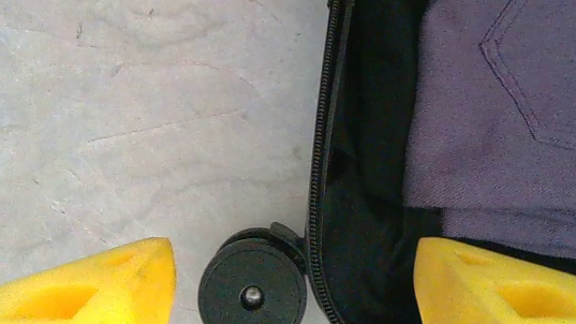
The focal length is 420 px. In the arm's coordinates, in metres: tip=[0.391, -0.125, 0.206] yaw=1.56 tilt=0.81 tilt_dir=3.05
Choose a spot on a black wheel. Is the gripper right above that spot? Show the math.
Black wheel: at (252, 299)
Spot straight below the gripper: (273, 258)
Gap right in the picture ≈ -0.011 m
Gap up in the picture ≈ -0.021 m
Picture right, in the arm's axes = (cos(yaw), sin(yaw)) = (cos(1.56), sin(1.56)) = (0.011, 1.000)
Picture up, in the arm's axes = (-sin(yaw), cos(yaw)) = (-1.000, 0.011)
Move = gap right × picture right + gap up × picture up = -0.011 × (0.011, 1.000) + (-0.021) × (-1.000, 0.011) = (0.021, -0.011) m
Target = tip + move = (0.391, -0.125) + (0.021, -0.011) = (0.412, -0.136) m
Distance to move = √(0.021² + (-0.011)²) = 0.024 m
Lined up (within 0.02 m)? 0.024 ≥ 0.02, so no
